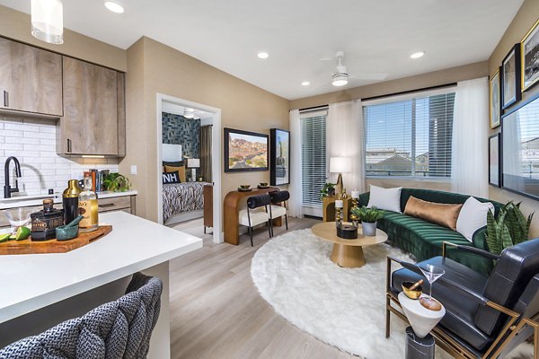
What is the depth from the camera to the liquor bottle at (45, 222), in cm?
109.5
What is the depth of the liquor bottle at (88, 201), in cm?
121.6
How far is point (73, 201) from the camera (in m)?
1.153
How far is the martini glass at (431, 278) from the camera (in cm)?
123.7
